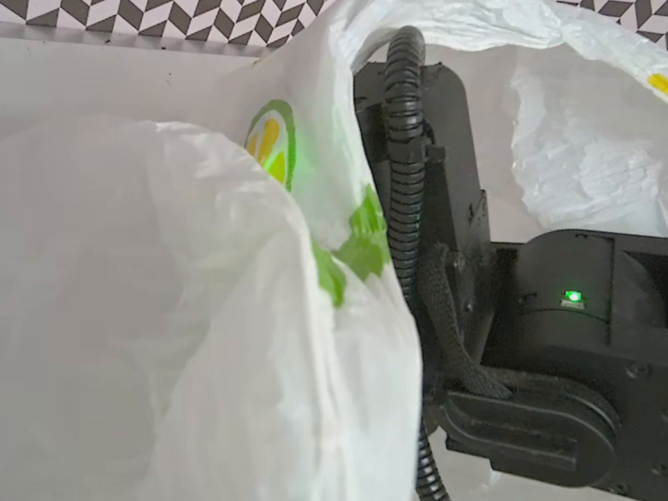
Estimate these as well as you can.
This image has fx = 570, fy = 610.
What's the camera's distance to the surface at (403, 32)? 152 millimetres.
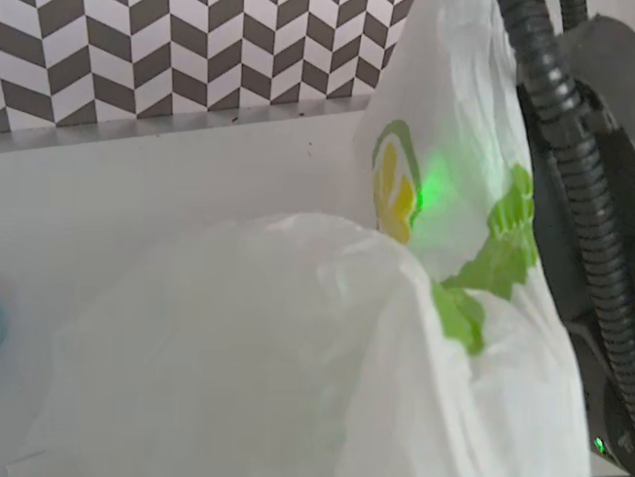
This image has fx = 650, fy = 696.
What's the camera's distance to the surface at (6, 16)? 458 millimetres.
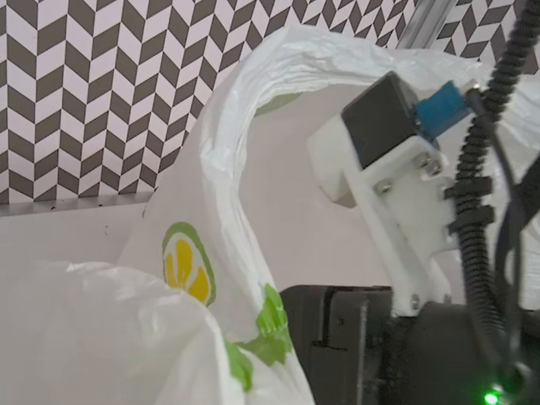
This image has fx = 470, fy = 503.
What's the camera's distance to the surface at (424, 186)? 195 millimetres.
